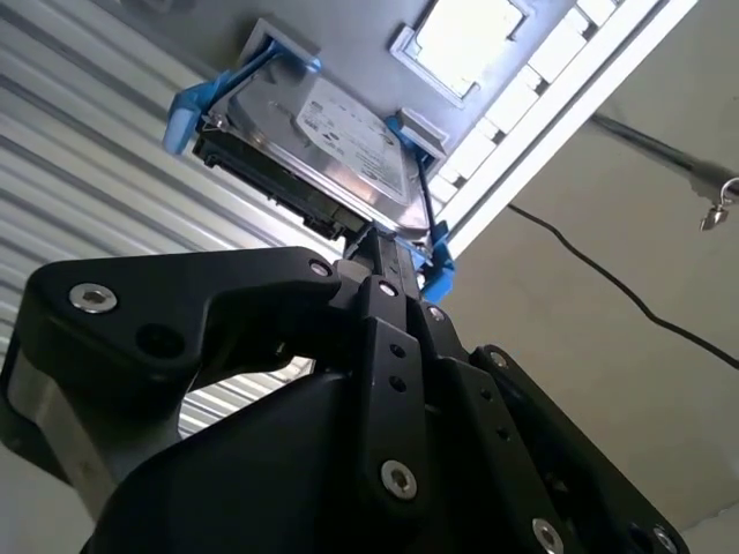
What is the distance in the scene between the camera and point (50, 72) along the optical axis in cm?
28.2

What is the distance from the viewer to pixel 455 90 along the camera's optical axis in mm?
279

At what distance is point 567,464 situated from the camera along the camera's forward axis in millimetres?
92

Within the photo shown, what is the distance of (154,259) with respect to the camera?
3.37 inches

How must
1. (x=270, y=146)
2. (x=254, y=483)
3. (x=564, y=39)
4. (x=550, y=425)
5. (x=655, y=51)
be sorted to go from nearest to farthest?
(x=254, y=483) < (x=550, y=425) < (x=270, y=146) < (x=564, y=39) < (x=655, y=51)

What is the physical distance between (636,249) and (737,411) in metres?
1.007

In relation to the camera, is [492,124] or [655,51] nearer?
[492,124]

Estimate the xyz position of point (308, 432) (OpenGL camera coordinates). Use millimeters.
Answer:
(-10, -26, -75)

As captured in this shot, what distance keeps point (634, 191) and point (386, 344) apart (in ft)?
4.244

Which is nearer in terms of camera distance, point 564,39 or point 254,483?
point 254,483

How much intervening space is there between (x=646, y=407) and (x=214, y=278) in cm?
200.3

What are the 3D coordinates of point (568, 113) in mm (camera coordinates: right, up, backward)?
(131, 105, -295)

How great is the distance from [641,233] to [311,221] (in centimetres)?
132.5

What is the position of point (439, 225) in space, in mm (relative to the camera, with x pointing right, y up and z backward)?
(31, 21, -198)

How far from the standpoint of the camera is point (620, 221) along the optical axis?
121.9cm

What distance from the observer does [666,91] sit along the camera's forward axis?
40.28 inches

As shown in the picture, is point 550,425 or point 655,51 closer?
point 550,425

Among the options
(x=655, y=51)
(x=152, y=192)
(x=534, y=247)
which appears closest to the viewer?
(x=152, y=192)

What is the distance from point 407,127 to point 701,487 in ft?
8.312

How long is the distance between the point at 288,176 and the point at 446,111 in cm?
16.6

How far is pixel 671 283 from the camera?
1354 mm

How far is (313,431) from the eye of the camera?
0.249 ft

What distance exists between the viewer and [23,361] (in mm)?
72
